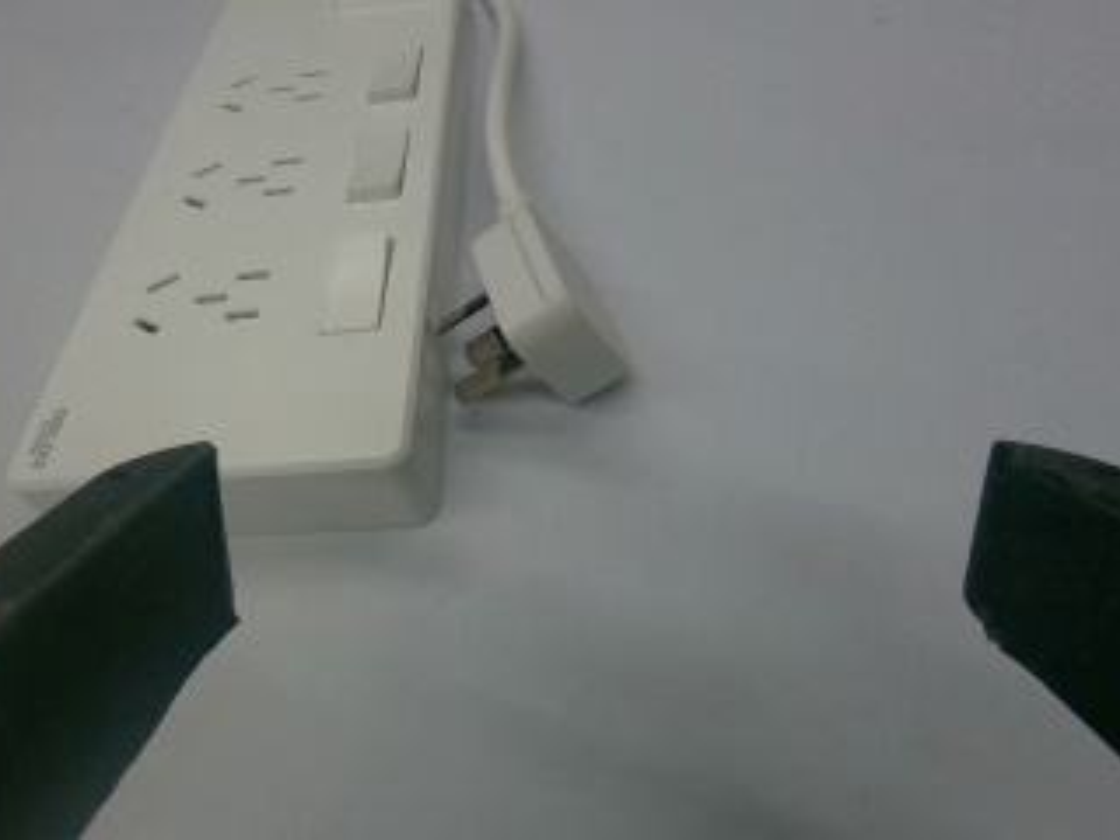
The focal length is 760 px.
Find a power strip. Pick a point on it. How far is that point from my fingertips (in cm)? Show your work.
Where the fingertips would meet: pixel (583, 463), depth ≈ 11.2 cm
Power strip: pixel (253, 344), depth ≈ 16.7 cm
Forward = object depth − fingertip depth = 16.7 − 11.2 = 5.5 cm
Right of the fingertips ≈ -6.8 cm
Down from the fingertips ≈ -2.3 cm
Total distance = √(forward² + right² + down²) = √(5.5² + (-6.8)² + (-2.3)²) = 9.0 cm
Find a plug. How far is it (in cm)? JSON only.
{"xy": [554, 337], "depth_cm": 15.3}
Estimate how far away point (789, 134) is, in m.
0.23
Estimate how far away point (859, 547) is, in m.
0.15
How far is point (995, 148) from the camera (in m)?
0.21
